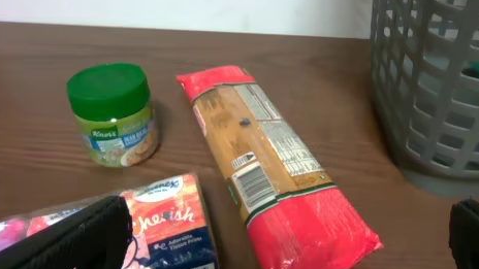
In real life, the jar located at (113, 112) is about 10.0 centimeters long.
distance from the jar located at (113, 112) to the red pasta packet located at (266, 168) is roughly 14.0 centimeters
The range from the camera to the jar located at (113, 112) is 28.6 centimeters.
